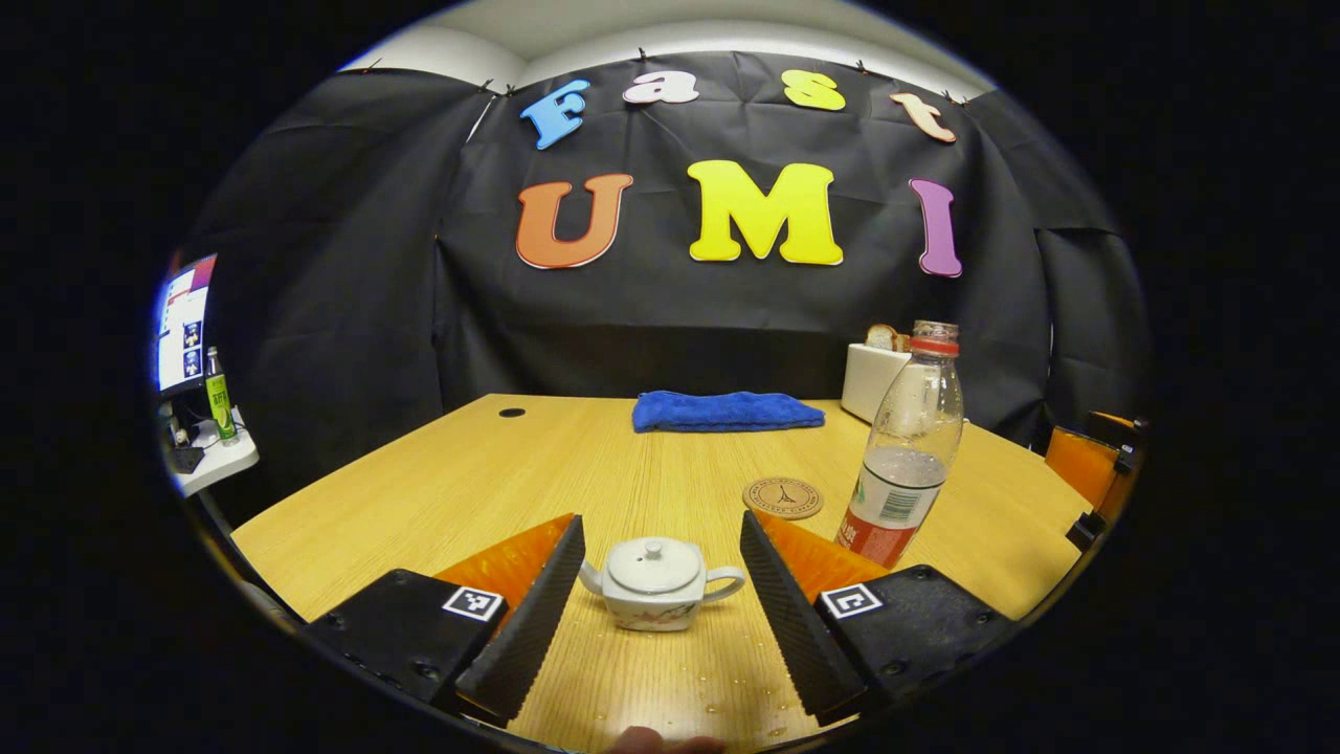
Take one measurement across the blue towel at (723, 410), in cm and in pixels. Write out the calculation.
Actual size: about 33.6 cm
Opposite edges: (632, 411), (818, 409)
Apparent size = sqrt((818 - 632)^2 + (411 - 409)^2) = 186 px
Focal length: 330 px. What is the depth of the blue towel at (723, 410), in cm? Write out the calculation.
Distance from the camera = focal length * actual size / apparent size = 330 * 33.6 / 186 = 59.6 cm
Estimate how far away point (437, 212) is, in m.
0.624
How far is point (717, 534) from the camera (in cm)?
25.9
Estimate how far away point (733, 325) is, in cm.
67.2
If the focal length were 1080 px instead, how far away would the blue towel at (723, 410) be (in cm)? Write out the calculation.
Distance from the camera = focal length * actual size / apparent size = 1080 * 33.6 / 186 = 195.1 cm
